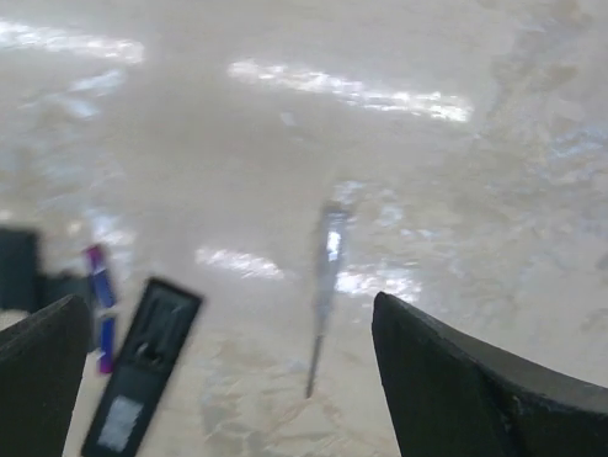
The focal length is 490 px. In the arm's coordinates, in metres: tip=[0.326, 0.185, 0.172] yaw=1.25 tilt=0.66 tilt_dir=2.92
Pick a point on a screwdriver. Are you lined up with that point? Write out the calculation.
Screwdriver: pixel (335, 217)
Where the gripper would land if it went straight down: (250, 218)
Offset right in the image ~ 0.053 m
Offset up in the image ~ 0.001 m
Image right, in the arm's axes = (cos(yaw), sin(yaw)) = (cos(1.25), sin(1.25)) = (0.315, 0.949)
Image up, in the arm's axes = (-sin(yaw), cos(yaw)) = (-0.949, 0.315)
Move = offset right * image right + offset up * image up = 0.053 * (0.315, 0.949) + 0.001 * (-0.949, 0.315) = (0.016, 0.051) m
Goal = tip + move = (0.326, 0.185) + (0.016, 0.051) = (0.342, 0.236) m
Length of the move = sqrt(0.016**2 + 0.051**2) = 0.053 m
Lined up (within 0.02 m)? 0.053 >= 0.02, so no
